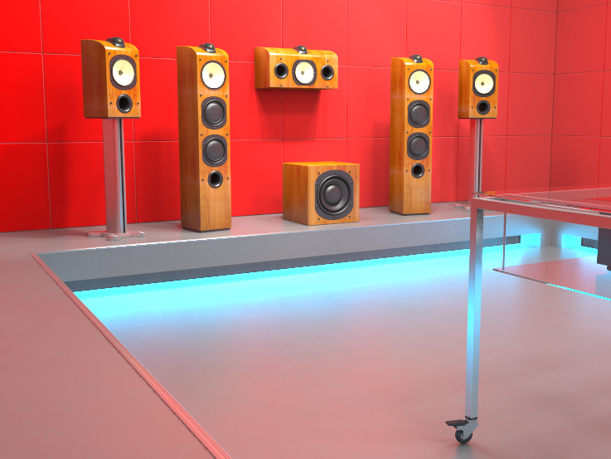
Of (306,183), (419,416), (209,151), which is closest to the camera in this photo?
(419,416)

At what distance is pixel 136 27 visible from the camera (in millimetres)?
4385

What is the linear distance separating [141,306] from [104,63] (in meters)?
1.26

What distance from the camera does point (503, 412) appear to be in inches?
87.5

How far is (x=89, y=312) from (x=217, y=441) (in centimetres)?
68

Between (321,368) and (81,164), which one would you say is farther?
(81,164)

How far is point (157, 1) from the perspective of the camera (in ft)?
14.5

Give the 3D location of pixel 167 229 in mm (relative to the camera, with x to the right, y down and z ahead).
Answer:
(-802, 0, 4281)

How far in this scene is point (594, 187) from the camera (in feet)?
6.78

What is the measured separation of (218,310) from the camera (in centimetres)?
345

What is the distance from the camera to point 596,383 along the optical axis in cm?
247

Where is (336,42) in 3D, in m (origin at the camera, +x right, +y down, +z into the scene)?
(0.21, -1.28, 5.02)

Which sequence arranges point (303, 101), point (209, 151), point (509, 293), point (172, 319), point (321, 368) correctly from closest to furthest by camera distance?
1. point (321, 368)
2. point (172, 319)
3. point (509, 293)
4. point (209, 151)
5. point (303, 101)

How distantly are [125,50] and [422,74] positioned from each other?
1931mm

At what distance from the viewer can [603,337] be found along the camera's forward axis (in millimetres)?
2982

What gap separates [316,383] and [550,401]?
76 cm

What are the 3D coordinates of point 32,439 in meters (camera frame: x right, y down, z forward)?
(-0.54, 0.42, 1.48)

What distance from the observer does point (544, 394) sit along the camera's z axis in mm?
2366

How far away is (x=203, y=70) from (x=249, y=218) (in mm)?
1085

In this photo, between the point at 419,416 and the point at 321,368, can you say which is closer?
the point at 419,416

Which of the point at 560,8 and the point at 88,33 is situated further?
the point at 560,8

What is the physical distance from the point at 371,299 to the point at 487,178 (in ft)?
8.37

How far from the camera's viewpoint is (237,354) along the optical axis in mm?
2803
